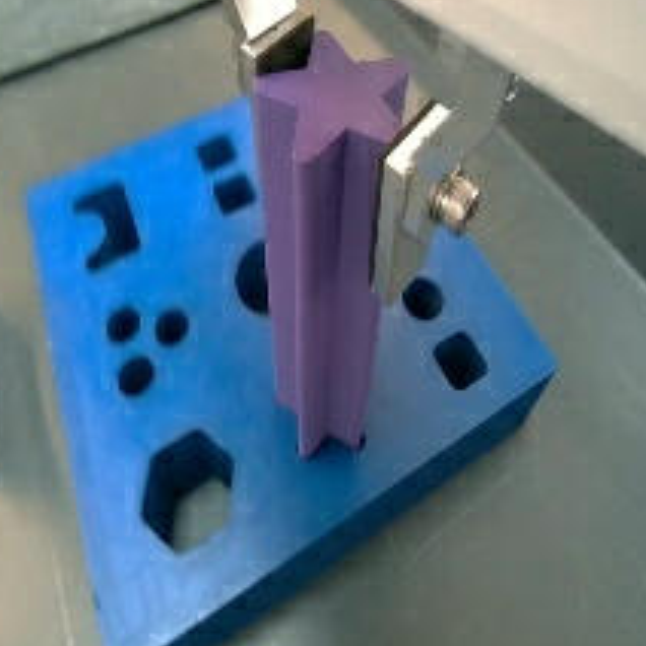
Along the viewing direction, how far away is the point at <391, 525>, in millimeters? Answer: 253 mm
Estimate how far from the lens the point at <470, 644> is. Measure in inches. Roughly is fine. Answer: 9 in
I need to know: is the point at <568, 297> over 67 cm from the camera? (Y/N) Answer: N
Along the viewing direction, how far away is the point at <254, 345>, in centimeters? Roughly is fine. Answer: 24 cm
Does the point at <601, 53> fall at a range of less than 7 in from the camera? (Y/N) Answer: Y
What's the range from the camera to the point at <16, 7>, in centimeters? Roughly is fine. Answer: 41 cm
